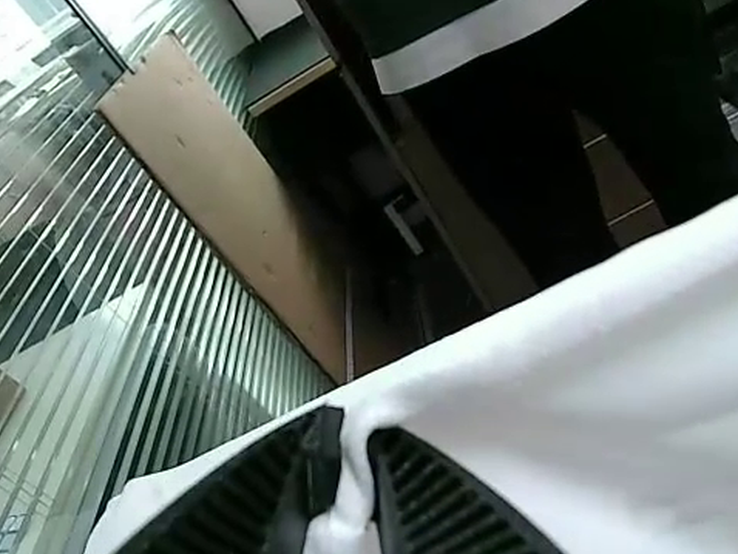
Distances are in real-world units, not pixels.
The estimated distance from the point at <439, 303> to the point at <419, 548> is 154.6 centimetres.
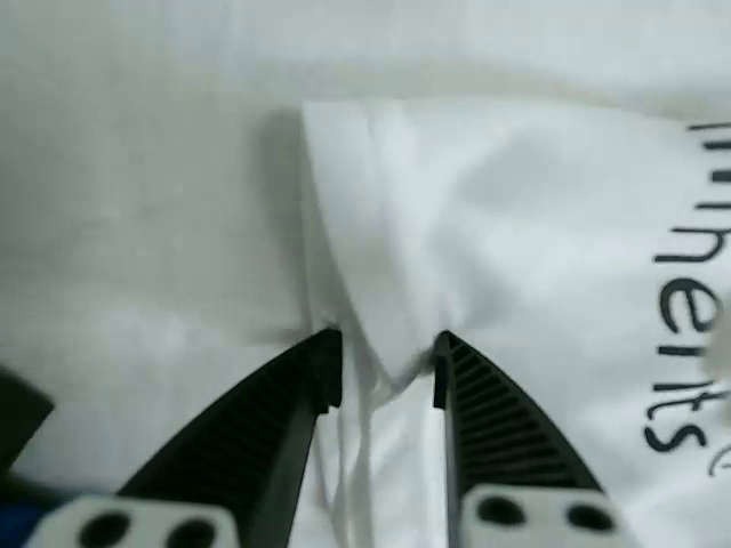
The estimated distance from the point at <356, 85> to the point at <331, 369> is 6.6 centimetres.
